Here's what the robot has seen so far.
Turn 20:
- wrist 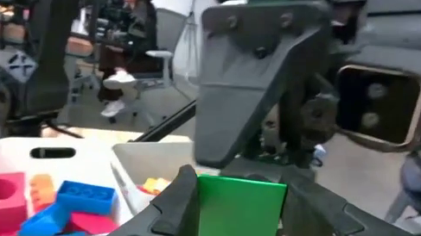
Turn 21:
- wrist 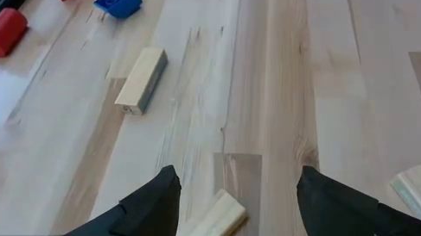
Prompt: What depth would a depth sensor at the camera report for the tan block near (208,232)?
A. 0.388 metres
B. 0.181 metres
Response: B. 0.181 metres

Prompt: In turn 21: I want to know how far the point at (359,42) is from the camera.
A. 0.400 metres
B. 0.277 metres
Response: B. 0.277 metres

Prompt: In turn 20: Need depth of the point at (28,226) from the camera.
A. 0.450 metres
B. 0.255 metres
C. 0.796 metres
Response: B. 0.255 metres

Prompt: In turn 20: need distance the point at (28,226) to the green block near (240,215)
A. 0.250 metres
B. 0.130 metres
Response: A. 0.250 metres

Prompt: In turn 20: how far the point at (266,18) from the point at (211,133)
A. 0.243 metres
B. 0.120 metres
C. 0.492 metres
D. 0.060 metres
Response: D. 0.060 metres

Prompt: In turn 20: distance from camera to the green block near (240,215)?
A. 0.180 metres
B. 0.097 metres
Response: B. 0.097 metres

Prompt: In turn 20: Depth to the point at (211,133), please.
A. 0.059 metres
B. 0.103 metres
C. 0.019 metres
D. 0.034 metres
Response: B. 0.103 metres

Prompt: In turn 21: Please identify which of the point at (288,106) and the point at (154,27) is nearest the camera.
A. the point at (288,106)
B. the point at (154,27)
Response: A. the point at (288,106)

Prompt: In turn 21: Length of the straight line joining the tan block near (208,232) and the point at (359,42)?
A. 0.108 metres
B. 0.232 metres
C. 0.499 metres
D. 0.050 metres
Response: B. 0.232 metres

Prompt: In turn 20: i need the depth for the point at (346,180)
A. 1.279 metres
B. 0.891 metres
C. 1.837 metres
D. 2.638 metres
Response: D. 2.638 metres

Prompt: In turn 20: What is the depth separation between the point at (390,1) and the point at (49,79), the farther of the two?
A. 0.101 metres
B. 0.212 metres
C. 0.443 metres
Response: B. 0.212 metres

